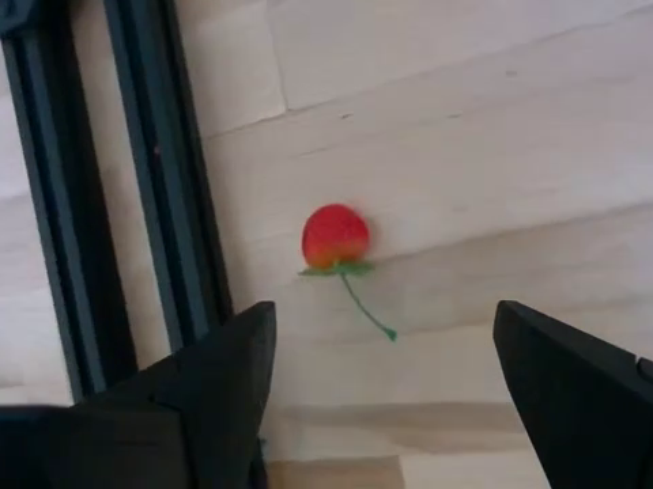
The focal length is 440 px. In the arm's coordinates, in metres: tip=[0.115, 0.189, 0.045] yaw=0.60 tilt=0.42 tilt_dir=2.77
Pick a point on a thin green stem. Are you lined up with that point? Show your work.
Thin green stem: at (391, 333)
Going straight down, the gripper lands at: (401, 296)
Error right in the image ≈ -0.004 m
Error up in the image ≈ -0.014 m
Image right, in the arm's axes = (cos(yaw), sin(yaw)) = (cos(0.60), sin(0.60)) = (0.825, 0.565)
Image up, in the arm's axes = (-sin(yaw), cos(yaw)) = (-0.565, 0.825)
Move = error right · image right + error up · image up = -0.004 · (0.825, 0.565) + (-0.014) · (-0.565, 0.825) = (0.005, -0.014) m
Goal = tip + move = (0.115, 0.189) + (0.005, -0.014) = (0.120, 0.175) m
Length of the move = √(0.005² + (-0.014)²) = 0.015 m
Lined up (within 0.02 m)? 0.015 < 0.02, so yes
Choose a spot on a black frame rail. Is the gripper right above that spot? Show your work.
Black frame rail: at (27, 22)
Going straight down, the gripper lands at: (401, 296)
Error right in the image ≈ -0.152 m
Error up in the image ≈ 0.114 m
Image right, in the arm's axes = (cos(yaw), sin(yaw)) = (cos(0.60), sin(0.60)) = (0.825, 0.565)
Image up, in the arm's axes = (-sin(yaw), cos(yaw)) = (-0.565, 0.825)
Move = error right · image right + error up · image up = -0.152 · (0.825, 0.565) + 0.114 · (-0.565, 0.825) = (-0.190, 0.008) m
Goal = tip + move = (0.115, 0.189) + (-0.190, 0.008) = (-0.075, 0.197) m
Length of the move = √((-0.190)² + 0.008²) = 0.190 m
Lined up (within 0.02 m)? 0.190 ≥ 0.02, so no
